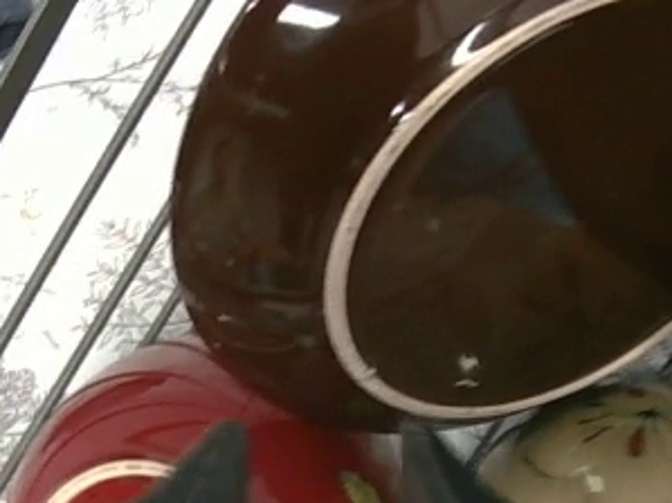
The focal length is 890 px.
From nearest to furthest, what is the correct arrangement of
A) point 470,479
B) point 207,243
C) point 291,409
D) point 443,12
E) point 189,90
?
point 470,479 → point 443,12 → point 207,243 → point 291,409 → point 189,90

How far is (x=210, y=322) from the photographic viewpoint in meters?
0.175

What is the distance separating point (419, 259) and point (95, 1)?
0.193 m

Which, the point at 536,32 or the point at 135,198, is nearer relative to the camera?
the point at 536,32

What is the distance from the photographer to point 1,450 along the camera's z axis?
303mm

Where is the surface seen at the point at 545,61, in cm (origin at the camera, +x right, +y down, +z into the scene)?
(3.4, -3.1, 14.7)

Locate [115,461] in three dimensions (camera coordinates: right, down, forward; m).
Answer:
(-0.051, 0.048, 0.199)

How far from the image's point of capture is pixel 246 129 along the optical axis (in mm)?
148

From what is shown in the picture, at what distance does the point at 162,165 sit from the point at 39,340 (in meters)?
0.074

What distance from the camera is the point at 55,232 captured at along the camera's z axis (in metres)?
0.305

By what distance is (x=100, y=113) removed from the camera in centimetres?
30.5

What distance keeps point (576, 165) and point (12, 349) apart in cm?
21.5

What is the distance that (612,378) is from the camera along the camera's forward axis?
0.258 metres

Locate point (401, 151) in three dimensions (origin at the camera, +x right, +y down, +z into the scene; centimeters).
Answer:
(1.1, -1.6, 14.7)

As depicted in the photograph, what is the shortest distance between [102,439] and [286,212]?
0.275 ft

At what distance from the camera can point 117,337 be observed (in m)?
0.297

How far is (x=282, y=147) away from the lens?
5.83 inches

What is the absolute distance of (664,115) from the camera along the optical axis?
168 millimetres

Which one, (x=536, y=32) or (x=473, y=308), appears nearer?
(x=536, y=32)

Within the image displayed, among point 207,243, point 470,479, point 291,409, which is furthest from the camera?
point 291,409

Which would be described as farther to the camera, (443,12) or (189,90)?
(189,90)

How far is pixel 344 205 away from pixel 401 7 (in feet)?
0.109
